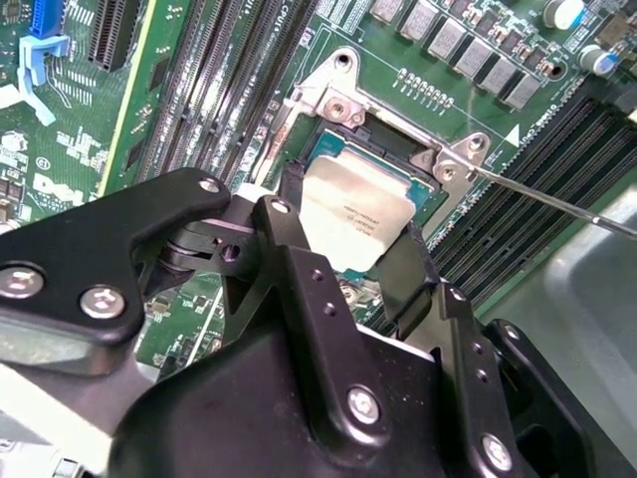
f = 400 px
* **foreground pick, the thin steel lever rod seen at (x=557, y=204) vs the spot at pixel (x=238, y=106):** the thin steel lever rod seen at (x=557, y=204)
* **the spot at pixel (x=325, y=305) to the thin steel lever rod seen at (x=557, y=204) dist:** 7.3 cm
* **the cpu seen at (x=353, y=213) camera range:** 14.9 cm
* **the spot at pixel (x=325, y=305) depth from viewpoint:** 7.9 cm
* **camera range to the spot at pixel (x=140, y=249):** 8.1 cm
